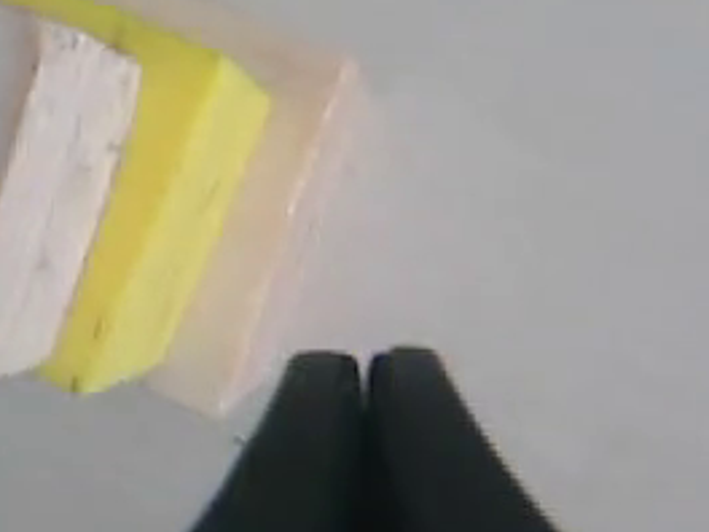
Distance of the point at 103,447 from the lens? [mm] 367 mm
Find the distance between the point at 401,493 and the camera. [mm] 94 mm
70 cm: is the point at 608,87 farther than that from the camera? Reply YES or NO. NO
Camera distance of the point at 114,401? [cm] 36.7 cm
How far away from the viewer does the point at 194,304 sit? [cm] 27.6 cm
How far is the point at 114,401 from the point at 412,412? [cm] 27.3 cm
